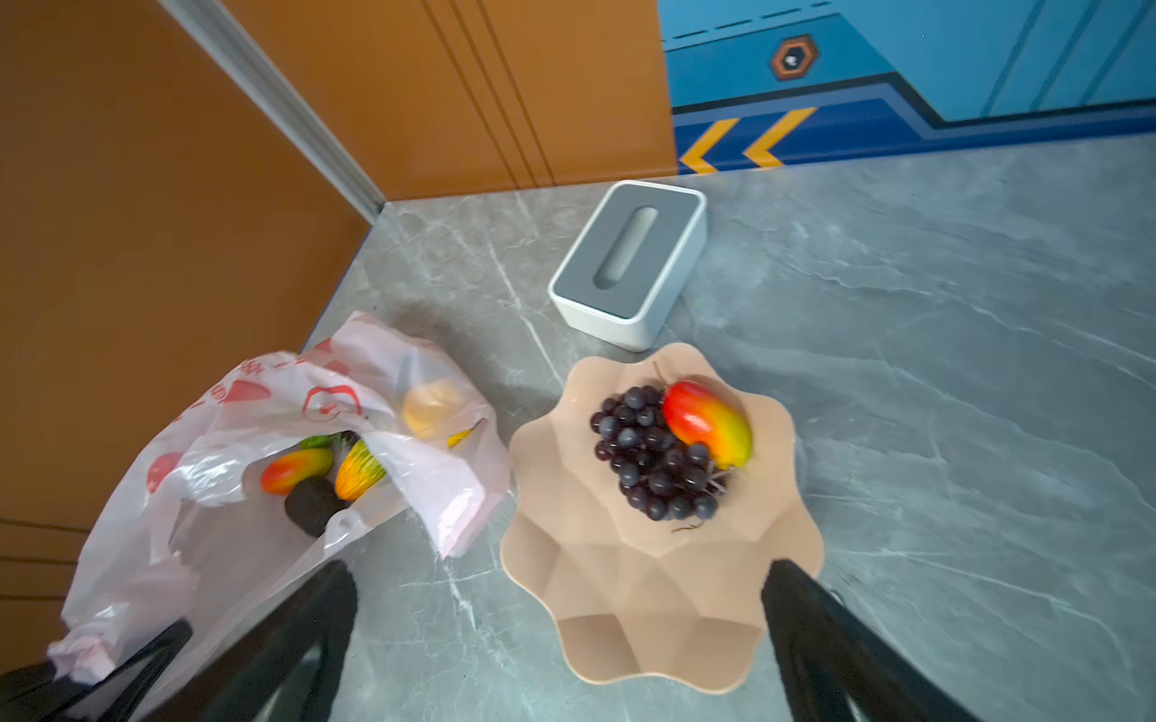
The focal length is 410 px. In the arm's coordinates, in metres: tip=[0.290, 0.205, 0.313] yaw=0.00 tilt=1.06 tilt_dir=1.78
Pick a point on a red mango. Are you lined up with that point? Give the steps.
Red mango: pixel (700, 419)
Spot straight below the gripper: (690, 611)
Offset right in the image ≈ 0.031 m
Offset up in the image ≈ 0.126 m
Image right, in the arm's axes = (cos(yaw), sin(yaw)) = (cos(0.00), sin(0.00)) = (1.000, 0.000)
Image up, in the arm's axes = (-sin(yaw), cos(yaw)) = (0.000, 1.000)
Move = offset right × image right + offset up × image up = 0.031 × (1.000, 0.000) + 0.126 × (0.000, 1.000) = (0.031, 0.126) m
Target = tip + move = (0.290, 0.205) + (0.031, 0.126) = (0.321, 0.331) m
Length of the move = √(0.031² + 0.126²) = 0.130 m
Lined up (within 0.02 m)? 0.130 ≥ 0.02, so no
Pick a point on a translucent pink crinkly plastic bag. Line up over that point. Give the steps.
Translucent pink crinkly plastic bag: pixel (371, 389)
Spot straight below the gripper: (690, 611)
Offset right in the image ≈ -0.296 m
Offset up in the image ≈ 0.188 m
Image right, in the arm's axes = (cos(yaw), sin(yaw)) = (cos(0.00), sin(0.00)) = (1.000, 0.000)
Image up, in the arm's axes = (-sin(yaw), cos(yaw)) = (0.000, 1.000)
Move = offset right × image right + offset up × image up = -0.296 × (1.000, 0.000) + 0.188 × (0.000, 1.000) = (-0.296, 0.188) m
Target = tip + move = (0.290, 0.205) + (-0.296, 0.188) = (-0.006, 0.393) m
Length of the move = √((-0.296)² + 0.188²) = 0.351 m
Lined up before the move (within 0.02 m)? 0.351 ≥ 0.02, so no
